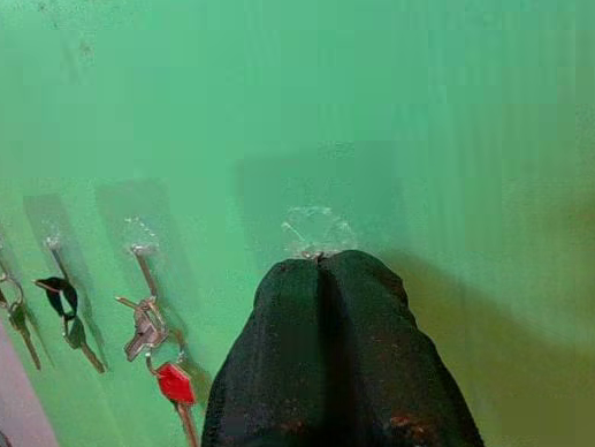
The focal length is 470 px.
how far away is the spot at pixel <4, 241> from the camera in this shot
A) 29.0 centimeters B) 59.6 centimeters
-> A
I'd like the distance from the camera to the spot at pixel <587, 59>.
A) 7.1 centimeters B) 12.1 centimeters
-> A
At what distance from the camera does the spot at pixel <397, 169> appear?
A) 3.5 centimeters B) 5.8 centimeters C) 9.6 centimeters
-> C
Depth reading at the spot at pixel <298, 78>?
A) 4.9 centimeters B) 10.2 centimeters C) 2.4 centimeters
-> B
Please estimate how far the spot at pixel <4, 241> lies from the spot at pixel <397, 169>.
A) 49.0 centimeters B) 28.6 centimeters
-> B
Between the spot at pixel <153, 242> and the spot at pixel <396, 182>, which is at greater depth?
A) the spot at pixel <153, 242> B) the spot at pixel <396, 182>
-> A
Estimate the real-world distance between the spot at pixel <396, 182> and the spot at pixel <153, 242>.
A) 16.1 centimeters B) 10.2 centimeters
-> B
the depth at the spot at pixel <294, 236>?
A) 3.0 centimeters B) 6.0 centimeters C) 12.1 centimeters
-> C
